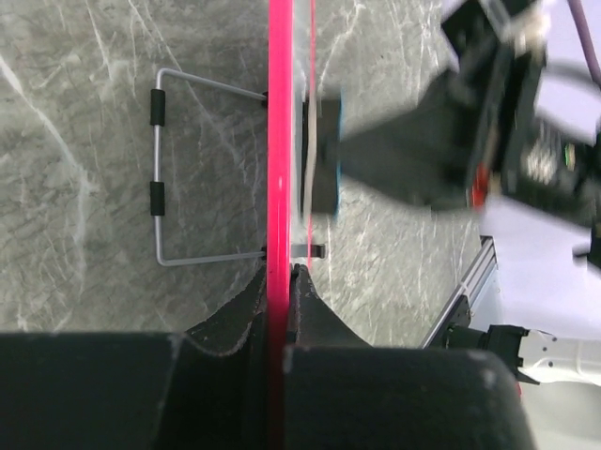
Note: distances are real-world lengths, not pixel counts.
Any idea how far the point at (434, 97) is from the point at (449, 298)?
About 55.7 centimeters apart.
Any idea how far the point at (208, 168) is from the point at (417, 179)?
About 18.4 centimeters apart.
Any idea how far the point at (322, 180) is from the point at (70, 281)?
About 18.4 centimeters apart.
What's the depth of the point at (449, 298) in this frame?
About 68.2 centimeters from the camera.
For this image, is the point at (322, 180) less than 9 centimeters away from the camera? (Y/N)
N
